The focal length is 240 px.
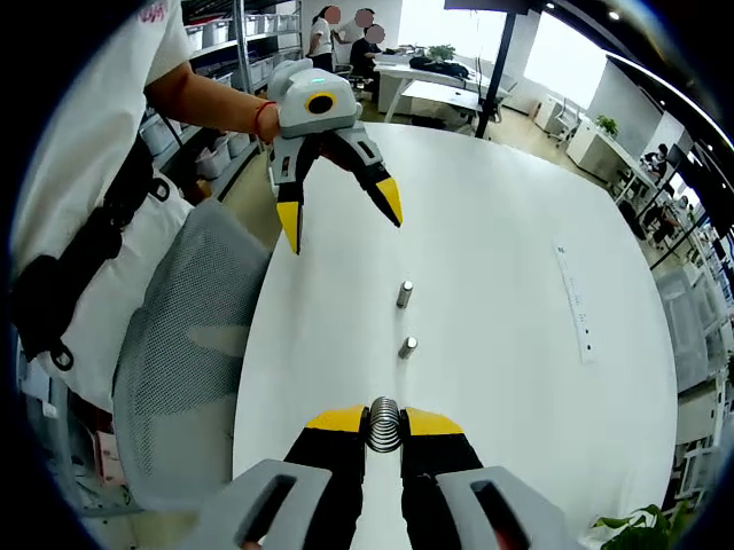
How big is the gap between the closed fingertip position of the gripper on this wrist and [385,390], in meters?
0.187

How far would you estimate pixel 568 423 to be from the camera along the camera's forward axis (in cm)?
27.2

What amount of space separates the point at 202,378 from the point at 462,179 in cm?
65.9

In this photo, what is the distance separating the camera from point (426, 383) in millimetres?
307

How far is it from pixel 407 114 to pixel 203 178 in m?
2.164

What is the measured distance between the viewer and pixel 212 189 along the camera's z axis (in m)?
1.351

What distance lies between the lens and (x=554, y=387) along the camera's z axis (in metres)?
0.302

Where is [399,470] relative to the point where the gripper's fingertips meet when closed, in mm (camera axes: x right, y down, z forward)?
(24, 165, 125)

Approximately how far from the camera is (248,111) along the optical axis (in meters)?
0.217

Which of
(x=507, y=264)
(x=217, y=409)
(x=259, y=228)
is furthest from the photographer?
(x=259, y=228)

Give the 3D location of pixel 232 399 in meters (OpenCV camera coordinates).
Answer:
(-0.225, 0.165, 0.303)

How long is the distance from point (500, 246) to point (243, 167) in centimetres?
211.0

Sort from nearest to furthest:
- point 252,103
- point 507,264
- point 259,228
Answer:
point 252,103 < point 507,264 < point 259,228

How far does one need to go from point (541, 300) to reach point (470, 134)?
2.290 metres

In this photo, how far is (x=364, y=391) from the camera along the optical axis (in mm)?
299

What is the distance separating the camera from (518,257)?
419 mm

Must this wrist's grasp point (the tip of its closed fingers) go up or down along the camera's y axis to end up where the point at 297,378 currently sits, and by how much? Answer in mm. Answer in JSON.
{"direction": "down", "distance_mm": 53}

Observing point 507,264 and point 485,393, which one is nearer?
point 485,393

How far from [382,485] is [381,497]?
2.0cm

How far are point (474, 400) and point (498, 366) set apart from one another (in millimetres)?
65

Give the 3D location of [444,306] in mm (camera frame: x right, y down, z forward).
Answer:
(102, 21, 361)

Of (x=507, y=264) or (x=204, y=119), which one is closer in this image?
(x=204, y=119)

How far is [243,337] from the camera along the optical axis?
350 mm

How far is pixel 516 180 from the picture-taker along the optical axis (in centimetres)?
55.4

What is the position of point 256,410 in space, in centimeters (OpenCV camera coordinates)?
(-16.5, 16.0, 27.4)

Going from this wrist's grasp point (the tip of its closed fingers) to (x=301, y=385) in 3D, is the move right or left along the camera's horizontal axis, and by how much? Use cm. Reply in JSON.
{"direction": "left", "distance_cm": 10.6}

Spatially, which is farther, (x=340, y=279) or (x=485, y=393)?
(x=340, y=279)
